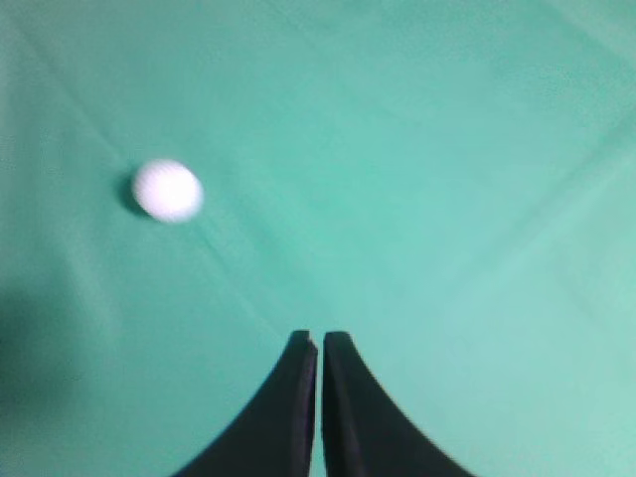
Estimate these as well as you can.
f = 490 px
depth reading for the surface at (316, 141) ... 38.1 cm
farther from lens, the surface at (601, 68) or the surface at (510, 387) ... the surface at (601, 68)
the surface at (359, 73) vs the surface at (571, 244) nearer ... the surface at (571, 244)
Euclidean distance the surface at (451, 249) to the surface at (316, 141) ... 13.1 cm
